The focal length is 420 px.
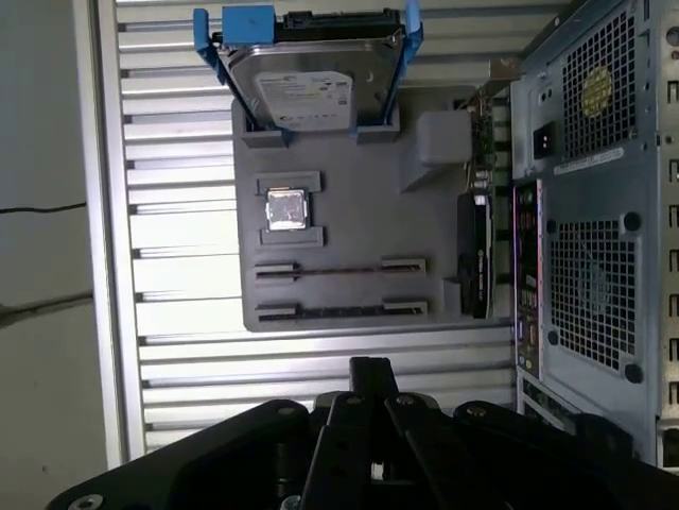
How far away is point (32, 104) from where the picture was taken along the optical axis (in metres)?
1.121

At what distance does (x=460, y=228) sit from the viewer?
12.84 inches

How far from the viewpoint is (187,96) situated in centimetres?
36.4

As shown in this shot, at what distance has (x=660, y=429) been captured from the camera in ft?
0.682

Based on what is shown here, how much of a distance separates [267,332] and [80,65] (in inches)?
11.12

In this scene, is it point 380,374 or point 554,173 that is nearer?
point 380,374

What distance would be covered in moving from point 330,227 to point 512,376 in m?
0.214

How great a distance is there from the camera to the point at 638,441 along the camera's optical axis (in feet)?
0.727

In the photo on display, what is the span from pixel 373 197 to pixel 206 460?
29.4 cm

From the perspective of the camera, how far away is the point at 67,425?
1.148m

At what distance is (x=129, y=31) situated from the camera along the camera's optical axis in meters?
0.363

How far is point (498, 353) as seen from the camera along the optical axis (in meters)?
0.378

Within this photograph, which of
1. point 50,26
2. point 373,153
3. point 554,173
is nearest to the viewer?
point 554,173

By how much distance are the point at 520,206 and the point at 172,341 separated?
1.062 feet

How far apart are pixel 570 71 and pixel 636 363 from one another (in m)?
0.201

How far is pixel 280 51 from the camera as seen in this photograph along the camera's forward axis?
0.715 feet

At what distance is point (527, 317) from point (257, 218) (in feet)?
0.784

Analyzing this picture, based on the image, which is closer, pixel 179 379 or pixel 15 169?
pixel 179 379

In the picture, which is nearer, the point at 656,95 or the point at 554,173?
the point at 656,95

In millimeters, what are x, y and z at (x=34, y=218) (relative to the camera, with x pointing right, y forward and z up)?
(-836, 1133, 114)

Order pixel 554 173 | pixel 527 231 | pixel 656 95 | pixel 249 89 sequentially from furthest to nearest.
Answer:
1. pixel 527 231
2. pixel 554 173
3. pixel 249 89
4. pixel 656 95

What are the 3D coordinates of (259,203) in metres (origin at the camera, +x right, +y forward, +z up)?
(-0.069, 0.356, 0.048)

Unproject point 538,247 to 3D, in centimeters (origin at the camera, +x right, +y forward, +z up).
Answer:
(15.1, 31.8, 1.0)
